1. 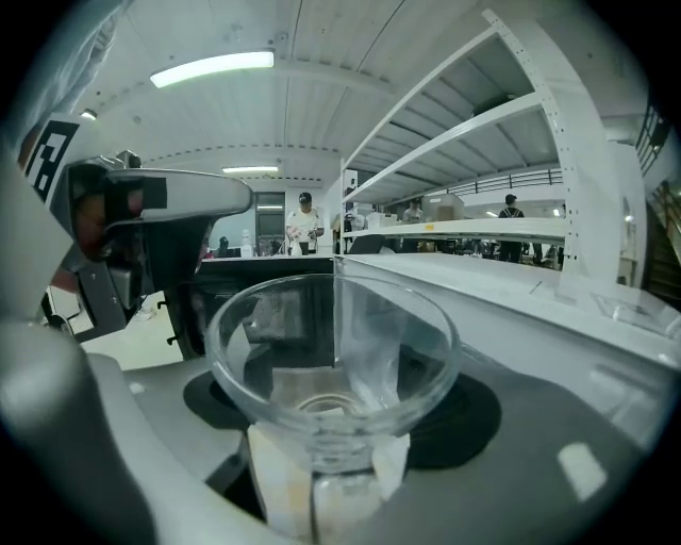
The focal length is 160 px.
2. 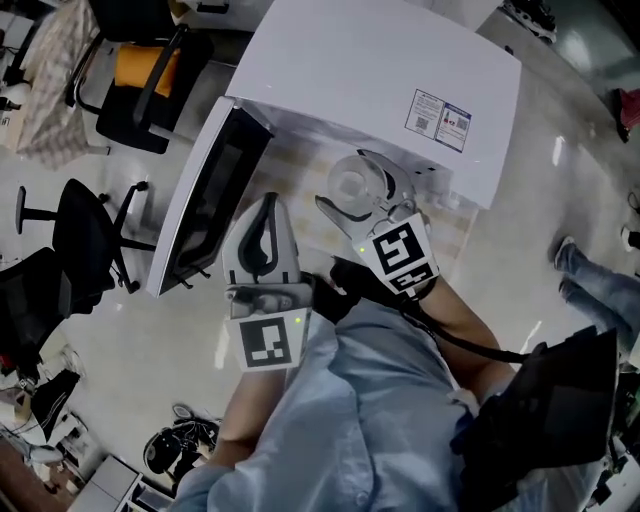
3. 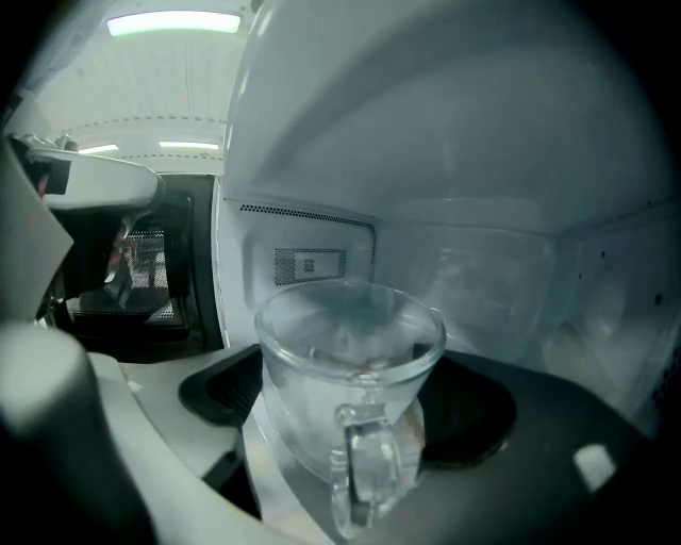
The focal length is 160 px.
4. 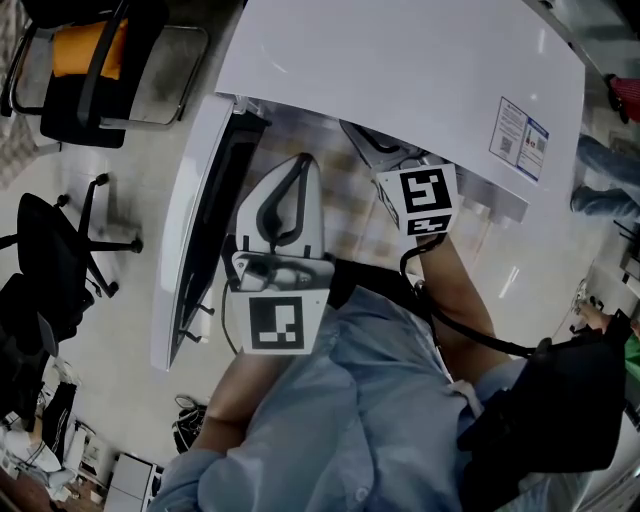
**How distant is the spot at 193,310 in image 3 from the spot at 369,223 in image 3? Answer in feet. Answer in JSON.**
{"answer_ft": 1.0}

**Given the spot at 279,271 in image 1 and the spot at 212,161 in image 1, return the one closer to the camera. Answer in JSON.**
{"answer": "spot at 279,271 in image 1"}

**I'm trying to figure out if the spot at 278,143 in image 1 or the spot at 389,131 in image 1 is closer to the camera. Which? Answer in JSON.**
{"answer": "spot at 389,131 in image 1"}

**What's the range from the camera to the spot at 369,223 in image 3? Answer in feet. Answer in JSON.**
{"answer_ft": 1.0}

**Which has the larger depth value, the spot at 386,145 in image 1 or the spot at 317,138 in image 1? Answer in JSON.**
{"answer": "spot at 317,138 in image 1"}

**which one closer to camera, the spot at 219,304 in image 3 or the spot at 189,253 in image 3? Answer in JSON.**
{"answer": "spot at 189,253 in image 3"}

